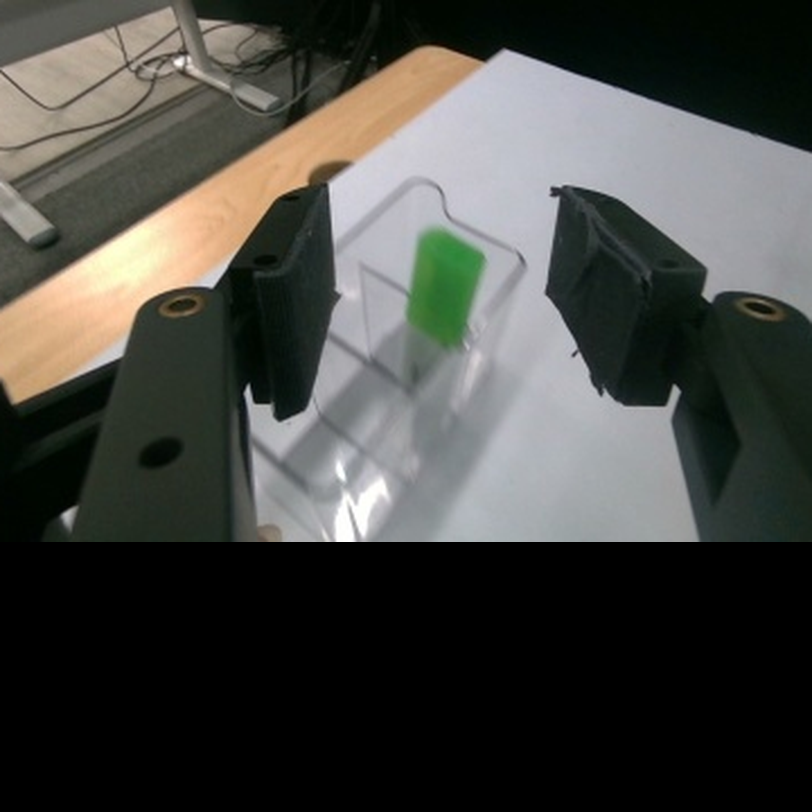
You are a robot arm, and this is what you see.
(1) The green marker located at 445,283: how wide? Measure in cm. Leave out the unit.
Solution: 2.4
